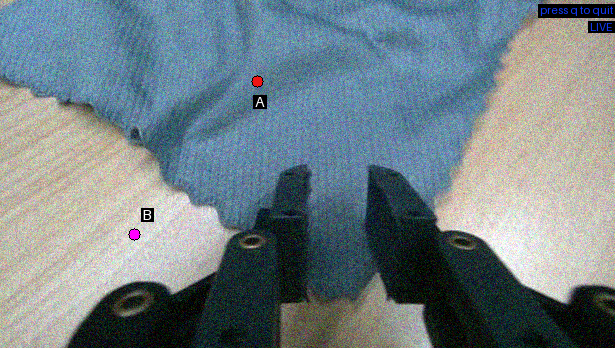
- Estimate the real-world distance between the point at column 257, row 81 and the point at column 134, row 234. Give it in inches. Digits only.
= 3.1
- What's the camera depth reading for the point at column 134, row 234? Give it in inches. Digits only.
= 4.3
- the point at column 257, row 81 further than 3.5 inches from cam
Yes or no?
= Yes
